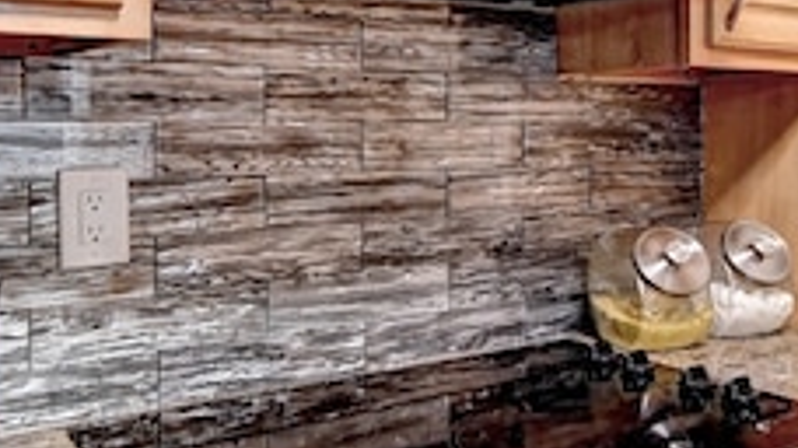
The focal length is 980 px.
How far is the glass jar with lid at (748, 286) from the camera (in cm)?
176.9
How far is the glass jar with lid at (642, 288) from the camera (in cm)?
165.6
